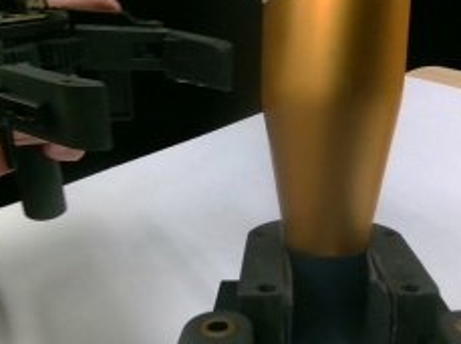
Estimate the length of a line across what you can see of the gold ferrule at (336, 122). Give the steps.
True size ≈ 2.0 cm
Endpoints: (266, 122), (395, 122)
Size in the image = 395 − 266 = 129 px
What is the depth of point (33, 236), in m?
0.388
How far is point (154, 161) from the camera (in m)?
0.472
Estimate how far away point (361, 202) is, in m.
0.071
